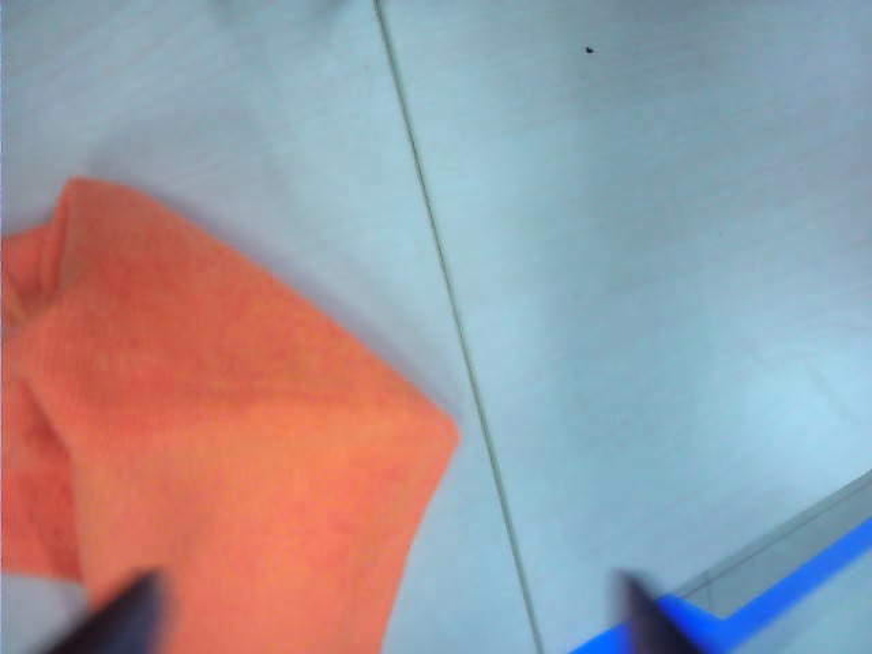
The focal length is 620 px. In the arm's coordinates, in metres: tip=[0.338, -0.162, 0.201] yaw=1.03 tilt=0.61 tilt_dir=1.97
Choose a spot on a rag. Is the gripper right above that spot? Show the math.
Rag: at (206, 451)
Where the gripper would land: (267, 413)
Offset right in the picture ≈ -0.022 m
Offset up in the picture ≈ -0.014 m
Picture right, in the arm's axes = (cos(yaw), sin(yaw)) = (cos(1.03), sin(1.03)) = (0.515, 0.857)
Picture up, in the arm's axes = (-sin(yaw), cos(yaw)) = (-0.857, 0.515)
Move = offset right × picture right + offset up × picture up = -0.022 × (0.515, 0.857) + (-0.014) × (-0.857, 0.515) = (0.001, -0.026) m
New position = tip + move = (0.338, -0.162) + (0.001, -0.026) = (0.339, -0.188) m
Distance to move = √(0.001² + (-0.026)²) = 0.026 m
Lined up (within 0.02 m)? 0.026 ≥ 0.02, so no
